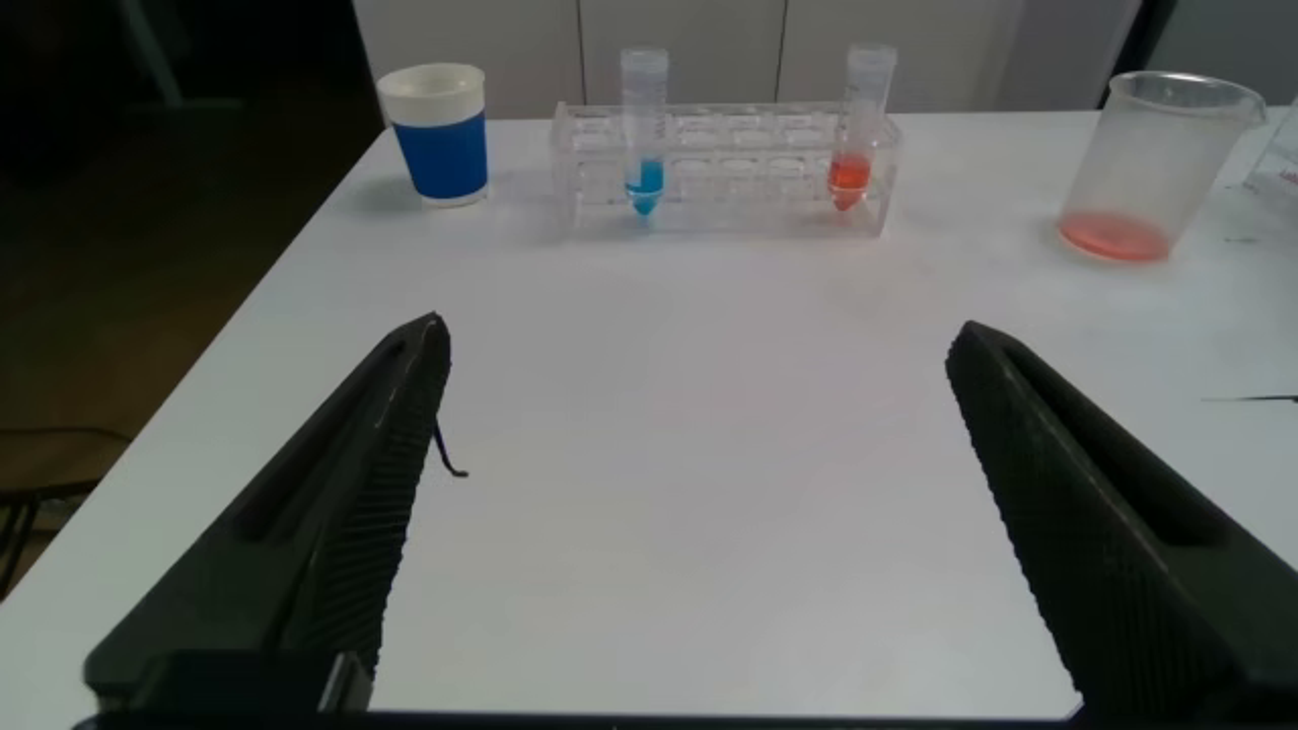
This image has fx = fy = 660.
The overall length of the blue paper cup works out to 11 cm.
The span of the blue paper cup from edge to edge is 6 cm.
